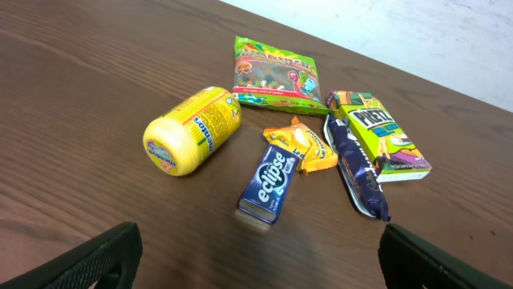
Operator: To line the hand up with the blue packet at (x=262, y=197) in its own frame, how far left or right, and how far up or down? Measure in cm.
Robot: 0.4 cm to the right, then 7.5 cm down
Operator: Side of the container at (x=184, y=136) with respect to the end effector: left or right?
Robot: left
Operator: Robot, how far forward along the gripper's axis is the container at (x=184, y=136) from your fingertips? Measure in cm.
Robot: 13.1 cm
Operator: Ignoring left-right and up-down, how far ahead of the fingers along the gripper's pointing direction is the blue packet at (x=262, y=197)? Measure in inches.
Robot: 4.7 in
